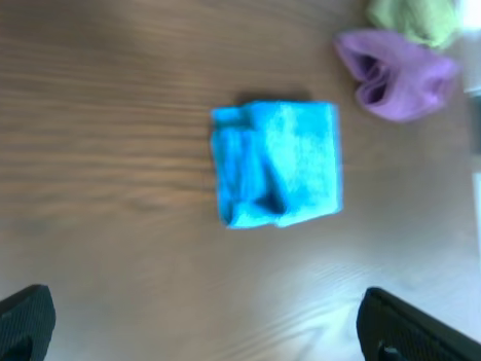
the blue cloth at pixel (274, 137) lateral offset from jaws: Right 7cm
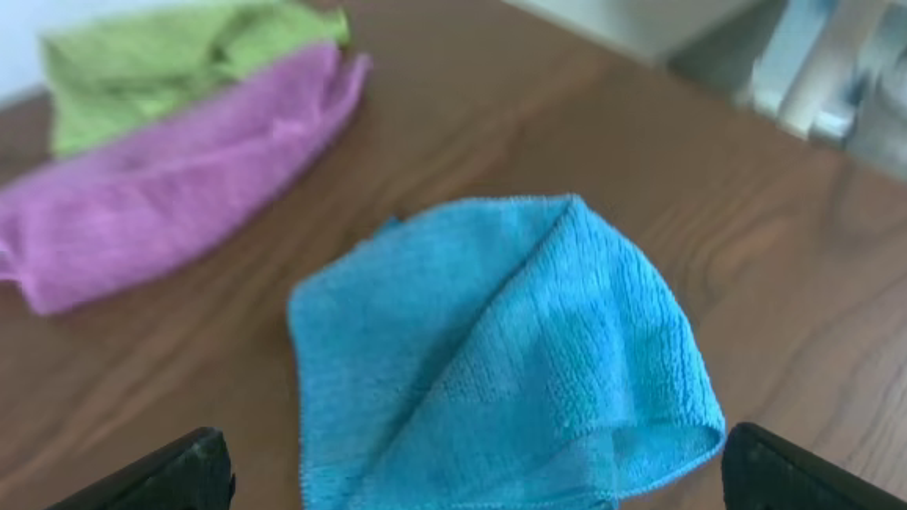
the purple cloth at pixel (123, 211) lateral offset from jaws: Left 21cm
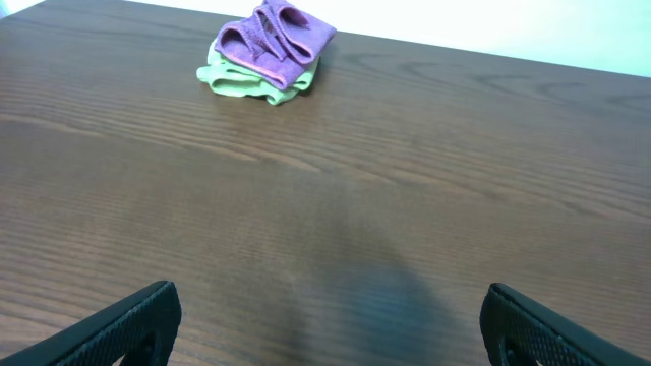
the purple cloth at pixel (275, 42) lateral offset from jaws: Left 6cm
